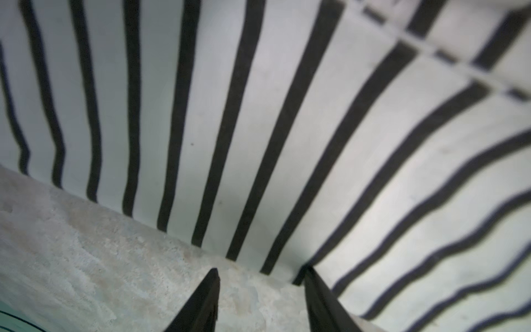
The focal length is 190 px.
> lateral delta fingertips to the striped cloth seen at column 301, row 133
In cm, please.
1.4 centimetres to the right
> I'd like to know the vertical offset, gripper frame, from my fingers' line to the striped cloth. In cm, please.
6.9 centimetres up
